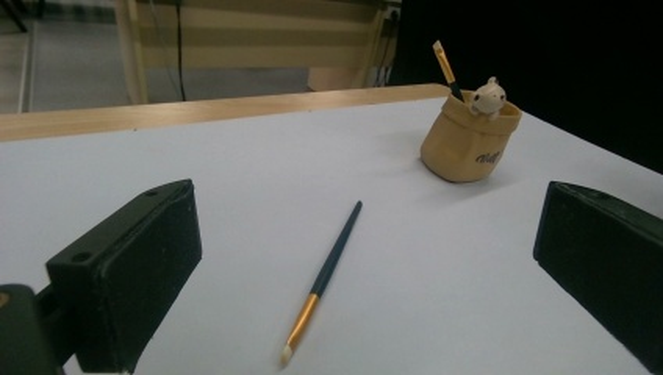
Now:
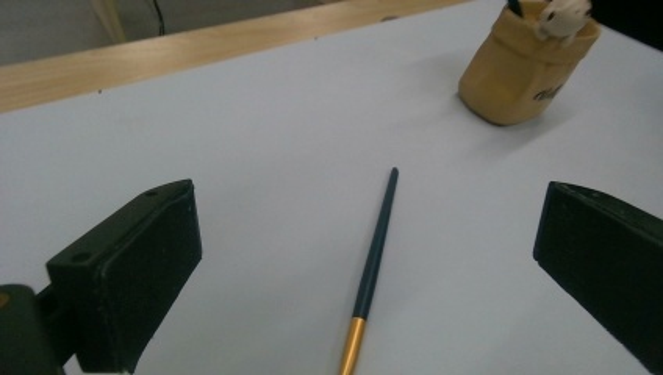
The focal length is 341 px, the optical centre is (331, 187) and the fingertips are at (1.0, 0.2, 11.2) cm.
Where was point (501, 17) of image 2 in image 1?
[448, 101]
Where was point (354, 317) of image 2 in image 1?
[310, 294]
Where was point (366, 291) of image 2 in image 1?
[324, 276]
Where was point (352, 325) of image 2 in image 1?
[308, 300]
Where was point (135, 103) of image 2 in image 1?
[160, 140]
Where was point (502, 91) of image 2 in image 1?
[450, 153]
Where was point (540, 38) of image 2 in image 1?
[473, 113]
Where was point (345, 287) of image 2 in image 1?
[307, 276]
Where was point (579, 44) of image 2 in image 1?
[505, 120]
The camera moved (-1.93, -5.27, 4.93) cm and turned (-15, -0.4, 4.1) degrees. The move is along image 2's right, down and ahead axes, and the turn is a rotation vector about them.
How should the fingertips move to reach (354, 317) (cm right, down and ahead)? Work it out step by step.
Same point in image 1: (310, 294)
Lens distortion: small
With the camera's turn undone = (310, 294) rotated by (15, 0.4, -4.1) degrees = (318, 203)
Parallax in y = 203 - 317 = -114 px
Pixels from centre = 203 - 187 = 16 px
Depth = (focal length × move down - pixels from centre × move ahead) / parallax = (341 × (-5.27) - 16 × 4.93) / (-114) = (-1797.07 - 78.88) / (-114) = -1875.95 / (-114) = 16.5 cm
Right of the camera = (x - centre x) × depth / focal length = (354 - 331) × 16.5 / 341 = 1.1 cm
Down from the camera = (y - centre y) × depth / focal length = (317 - 187) × 16.5 / 341 = 6.3 cm
From the fingertips = (right, down, depth) - fingertips = (1.1, 6.3, 16.5) - (1.0, 0.2, 11.2) = (0.1, 6.1, 5.3) cm
If I closed now, would that point be between the fingertips? no
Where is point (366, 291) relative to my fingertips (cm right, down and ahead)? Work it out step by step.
Same point in image 1: (324, 276)
Lens distortion: small
With the camera's turn undone = (324, 276) rotated by (15, 0.4, -4.1) degrees = (330, 185)
Parallax in y = 185 - 291 = -106 px
Pixels from centre = 185 - 187 = -2 px
Depth = (focal length × move down - pixels from centre × move ahead) / parallax = (341 × (-5.27) - (-2) × 4.93) / (-106) = (-1797.07 - (-9.86)) / (-106) = -1787.21 / (-106) = 16.9 cm
Right of the camera = (x - centre x) × depth / focal length = (366 - 331) × 16.9 / 341 = 1.7 cm
Down from the camera = (y - centre y) × depth / focal length = (291 - 187) × 16.9 / 341 = 5.2 cm
From the fingertips = (right, down, depth) - fingertips = (1.7, 5.2, 16.9) - (1.0, 0.2, 11.2) = (0.7, 5.0, 5.7) cm
If I closed now, would that point be between the fingertips? no
